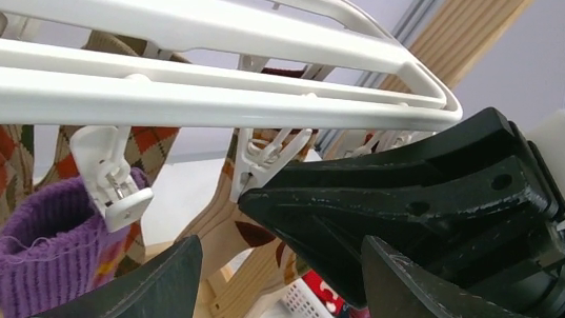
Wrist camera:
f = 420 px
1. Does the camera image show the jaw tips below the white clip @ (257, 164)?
Yes.
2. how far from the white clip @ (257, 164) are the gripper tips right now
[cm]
About 5.3 centimeters.
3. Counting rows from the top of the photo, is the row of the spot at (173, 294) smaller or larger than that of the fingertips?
Larger.
